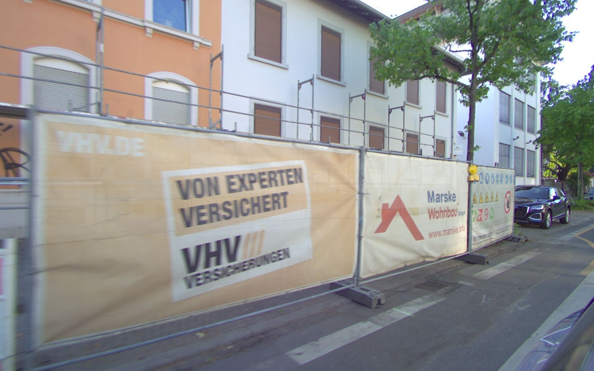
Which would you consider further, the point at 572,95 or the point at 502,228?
the point at 572,95

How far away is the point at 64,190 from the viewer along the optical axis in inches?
89.8

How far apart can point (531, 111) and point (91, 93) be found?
32336mm

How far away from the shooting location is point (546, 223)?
36.7 ft

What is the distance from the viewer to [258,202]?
3.19 m

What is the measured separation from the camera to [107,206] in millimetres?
2441

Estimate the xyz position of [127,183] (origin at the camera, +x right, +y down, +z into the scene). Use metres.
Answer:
(-1.34, -0.02, 2.50)

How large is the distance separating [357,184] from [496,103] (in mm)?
22485

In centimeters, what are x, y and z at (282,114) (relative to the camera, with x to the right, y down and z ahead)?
(-49, -226, 1047)

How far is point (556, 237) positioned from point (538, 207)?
2.38 metres

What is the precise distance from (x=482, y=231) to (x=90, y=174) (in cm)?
735

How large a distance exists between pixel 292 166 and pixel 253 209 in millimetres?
708

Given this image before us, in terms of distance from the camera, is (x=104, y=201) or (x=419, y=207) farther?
(x=419, y=207)

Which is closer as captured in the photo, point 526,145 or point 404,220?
point 404,220

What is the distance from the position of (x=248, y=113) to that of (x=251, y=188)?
22.8ft

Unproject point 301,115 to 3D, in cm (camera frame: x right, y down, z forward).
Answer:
(16, -234, 1099)

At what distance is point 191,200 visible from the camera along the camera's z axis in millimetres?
2801

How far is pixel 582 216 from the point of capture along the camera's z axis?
15012 millimetres

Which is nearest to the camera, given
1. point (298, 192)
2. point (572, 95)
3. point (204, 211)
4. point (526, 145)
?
point (204, 211)

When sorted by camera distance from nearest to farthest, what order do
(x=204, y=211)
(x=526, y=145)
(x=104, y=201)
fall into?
(x=104, y=201), (x=204, y=211), (x=526, y=145)

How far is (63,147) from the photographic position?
7.50 feet

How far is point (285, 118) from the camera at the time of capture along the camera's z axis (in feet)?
34.6

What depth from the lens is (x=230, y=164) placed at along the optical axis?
305cm
